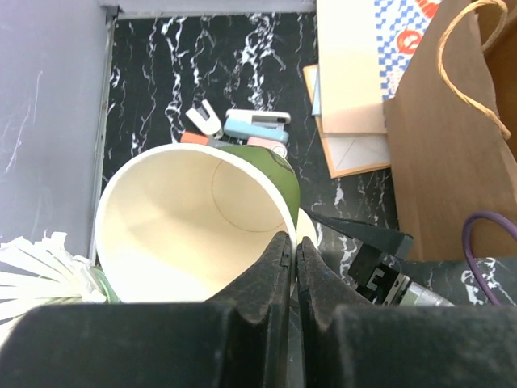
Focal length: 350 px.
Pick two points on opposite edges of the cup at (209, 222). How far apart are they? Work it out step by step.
Physical size ≈ 8.1 cm
Endpoints: (95, 222), (296, 222)
Size in the image = 296 - 95 = 201 px
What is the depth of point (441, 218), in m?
0.388
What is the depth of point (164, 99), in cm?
60.0
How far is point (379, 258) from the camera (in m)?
0.334
